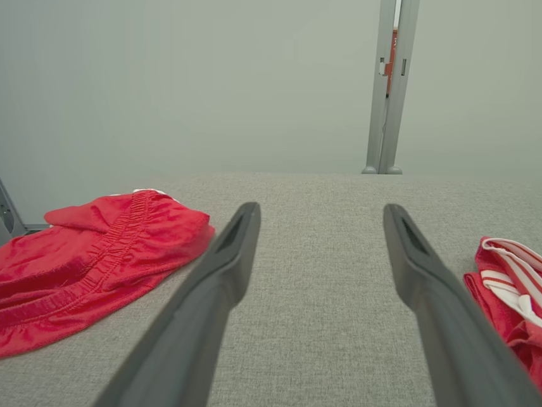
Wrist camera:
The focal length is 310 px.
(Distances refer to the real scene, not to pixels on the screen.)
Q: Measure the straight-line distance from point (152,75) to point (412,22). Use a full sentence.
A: The real-world distance between point (152,75) and point (412,22) is approximately 0.576 meters.
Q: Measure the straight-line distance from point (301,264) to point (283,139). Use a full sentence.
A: The real-world distance between point (301,264) and point (283,139) is approximately 0.523 meters.
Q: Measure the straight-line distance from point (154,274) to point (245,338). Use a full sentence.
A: The real-world distance between point (154,274) and point (245,338) is approximately 0.104 meters.
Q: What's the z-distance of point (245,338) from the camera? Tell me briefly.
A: The z-distance from the camera to point (245,338) is 0.229 meters.
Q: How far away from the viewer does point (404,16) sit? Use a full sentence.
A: In this image, the depth of point (404,16) is roughly 0.600 meters.
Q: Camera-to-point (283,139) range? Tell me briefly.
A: The photo places point (283,139) at a depth of 0.763 meters.
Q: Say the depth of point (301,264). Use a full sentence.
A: From where the picture was taken, point (301,264) is about 0.285 meters away.
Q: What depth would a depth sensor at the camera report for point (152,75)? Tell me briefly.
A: The depth at point (152,75) is 0.716 meters.
